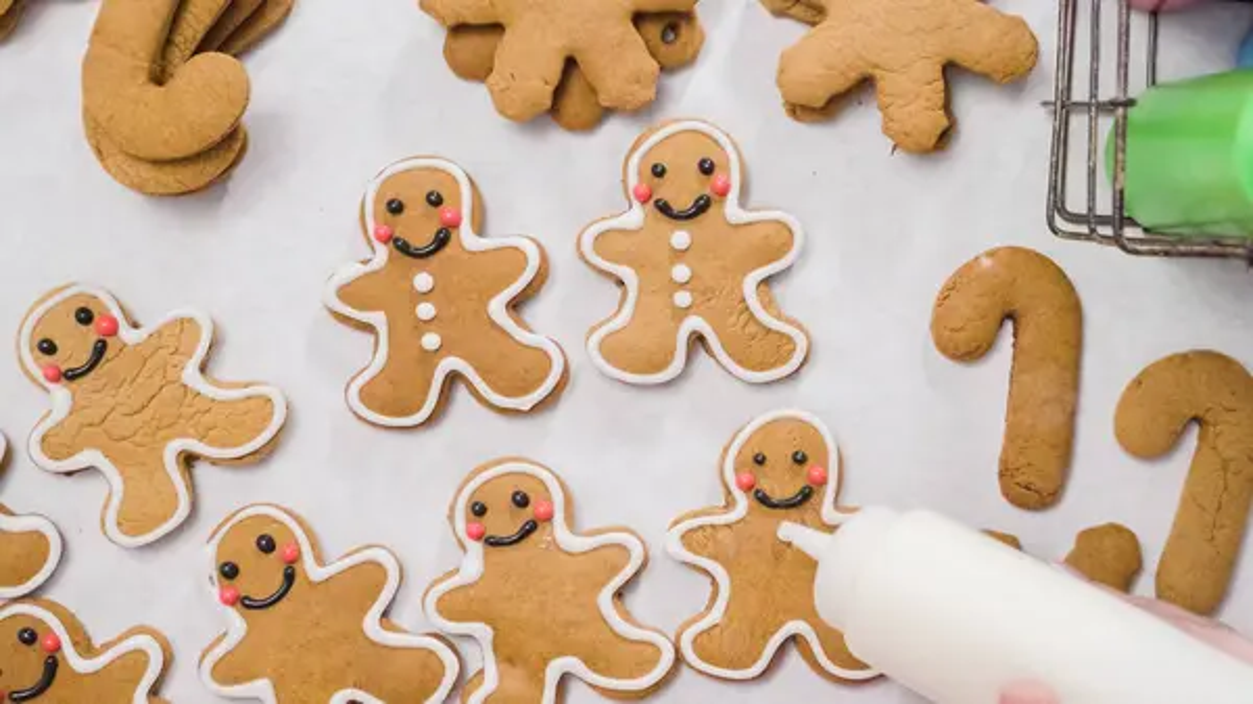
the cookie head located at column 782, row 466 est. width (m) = 0.037
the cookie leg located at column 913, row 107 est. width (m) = 0.023
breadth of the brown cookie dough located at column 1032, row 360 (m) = 0.047
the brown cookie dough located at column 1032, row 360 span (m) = 0.091
